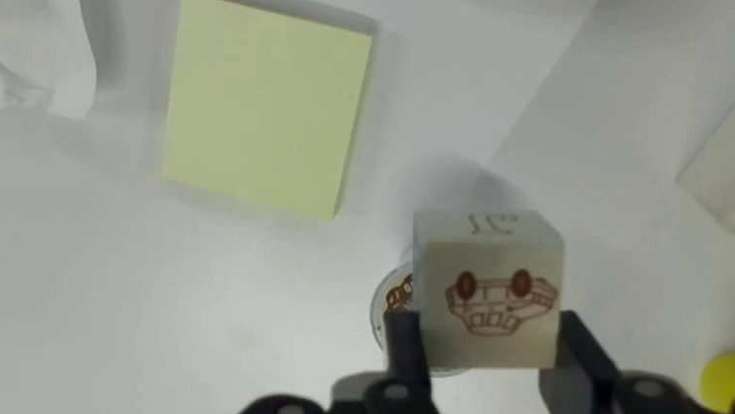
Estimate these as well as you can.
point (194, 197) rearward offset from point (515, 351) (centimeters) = 16.2
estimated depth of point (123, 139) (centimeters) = 31.6
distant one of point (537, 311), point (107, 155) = point (107, 155)
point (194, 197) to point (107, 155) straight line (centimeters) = 4.2
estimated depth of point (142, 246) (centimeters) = 32.8
